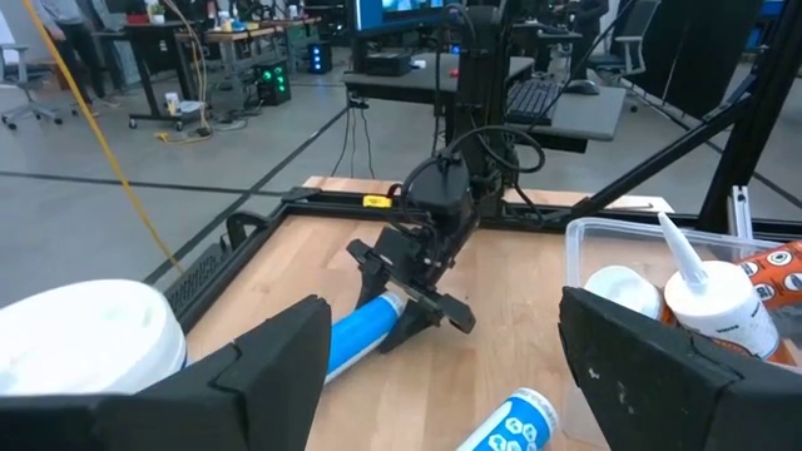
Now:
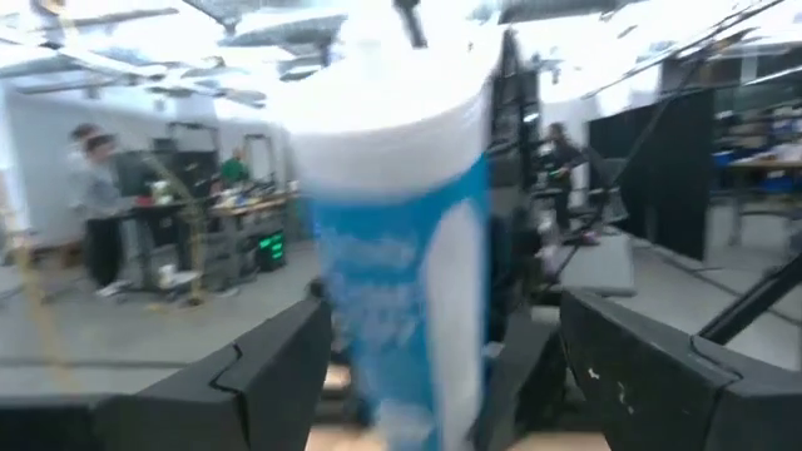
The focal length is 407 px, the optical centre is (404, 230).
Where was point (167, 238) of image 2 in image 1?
[165, 64]
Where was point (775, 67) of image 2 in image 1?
out of view
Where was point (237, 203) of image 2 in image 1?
[235, 27]
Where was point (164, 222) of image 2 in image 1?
[161, 45]
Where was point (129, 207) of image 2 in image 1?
[120, 25]
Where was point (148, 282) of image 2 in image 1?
[154, 109]
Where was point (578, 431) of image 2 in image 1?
[534, 231]
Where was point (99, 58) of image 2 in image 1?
out of view
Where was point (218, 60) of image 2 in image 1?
out of view
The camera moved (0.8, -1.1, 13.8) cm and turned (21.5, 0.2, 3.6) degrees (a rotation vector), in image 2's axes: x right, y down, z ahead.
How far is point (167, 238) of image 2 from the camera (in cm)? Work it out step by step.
In image 1: (165, 64)
Lens distortion: small
Without the rotation = (165, 64) rotated by (-21.5, -0.2, -3.6) degrees = (175, 239)
Disparity in x = 175 − 167 = 8 px, too small to triangulate
Estimated depth ≈ 421.7 cm
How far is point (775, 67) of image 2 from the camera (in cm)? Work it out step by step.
In image 1: out of view, so can't triangulate
Estimated depth ≈ 418.6 cm
